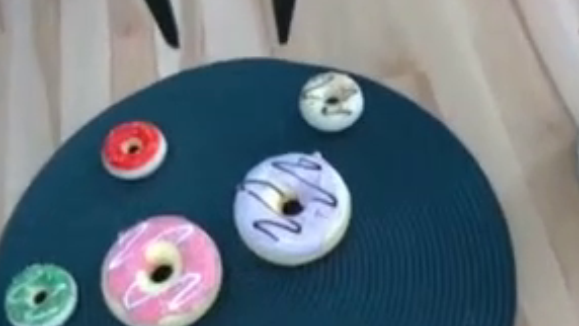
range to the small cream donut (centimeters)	51.1
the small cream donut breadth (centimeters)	5.0
